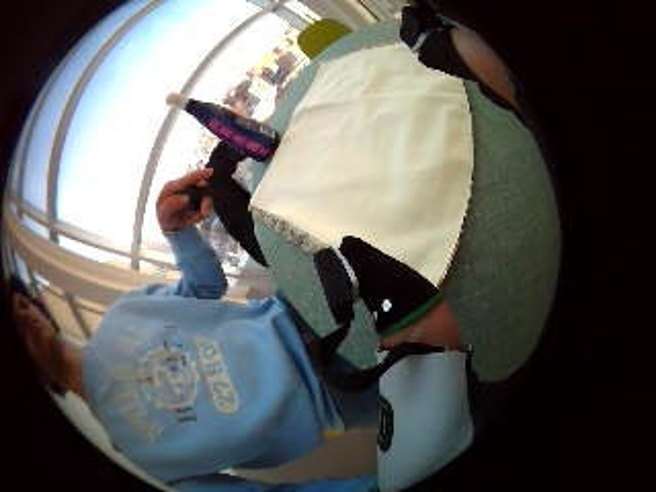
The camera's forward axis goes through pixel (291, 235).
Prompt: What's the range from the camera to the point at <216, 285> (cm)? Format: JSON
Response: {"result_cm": 40.1}

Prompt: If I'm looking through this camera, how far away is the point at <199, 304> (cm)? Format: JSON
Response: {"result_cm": 31.0}

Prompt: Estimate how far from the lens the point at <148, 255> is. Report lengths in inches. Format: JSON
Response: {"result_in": 46.4}

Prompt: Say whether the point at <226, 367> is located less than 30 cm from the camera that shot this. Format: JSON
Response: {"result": true}

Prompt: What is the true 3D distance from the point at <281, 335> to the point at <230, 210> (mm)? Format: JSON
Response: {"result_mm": 599}

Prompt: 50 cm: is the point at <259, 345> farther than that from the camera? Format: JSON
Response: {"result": false}

